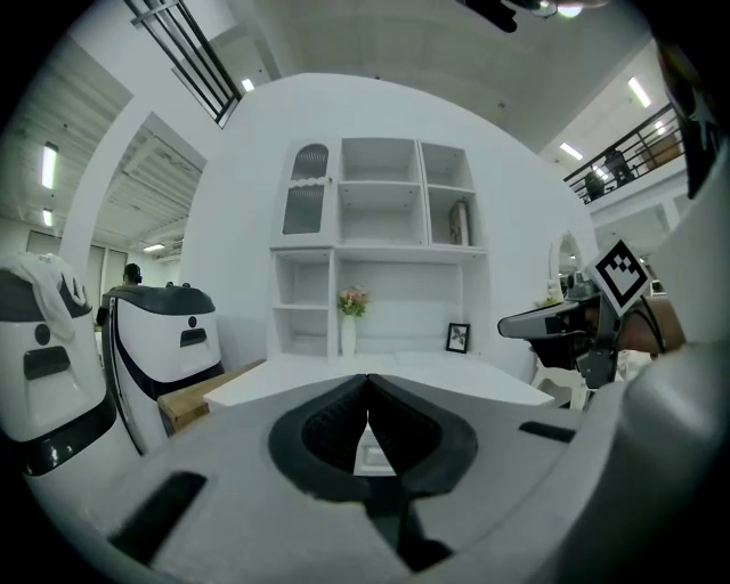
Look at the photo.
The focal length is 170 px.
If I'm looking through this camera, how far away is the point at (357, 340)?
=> About 92.1cm
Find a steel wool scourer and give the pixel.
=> This photo doesn't show any steel wool scourer.
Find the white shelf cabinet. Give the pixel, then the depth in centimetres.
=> (382, 246), 70.6cm
